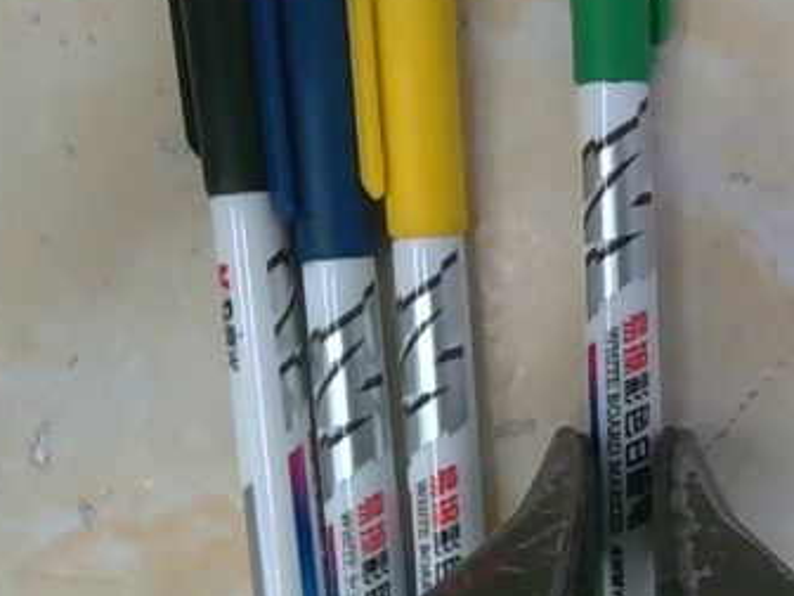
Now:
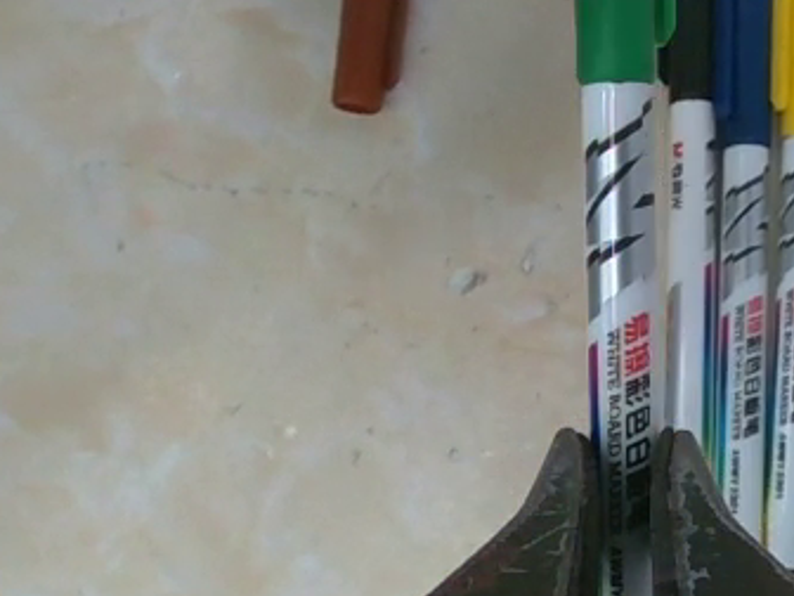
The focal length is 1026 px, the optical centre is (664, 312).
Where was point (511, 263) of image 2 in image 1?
[15, 454]
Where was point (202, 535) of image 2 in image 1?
out of view
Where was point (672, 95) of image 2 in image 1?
[207, 183]
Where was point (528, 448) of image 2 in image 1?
out of view
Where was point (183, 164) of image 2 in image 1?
out of view
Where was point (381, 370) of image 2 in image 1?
out of view
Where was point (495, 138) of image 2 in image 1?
out of view
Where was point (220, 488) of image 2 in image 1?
out of view
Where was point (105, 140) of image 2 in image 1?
out of view
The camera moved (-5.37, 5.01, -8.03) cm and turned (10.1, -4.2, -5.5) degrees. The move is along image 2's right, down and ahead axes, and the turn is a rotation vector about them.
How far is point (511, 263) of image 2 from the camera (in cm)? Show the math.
Same point in image 1: (15, 454)
Lens distortion: too large to triangulate
Depth by eye ~ 23.3 cm
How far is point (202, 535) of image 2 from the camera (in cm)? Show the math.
Same point in image 1: out of view, so can't triangulate
Depth by eye ~ 23.0 cm
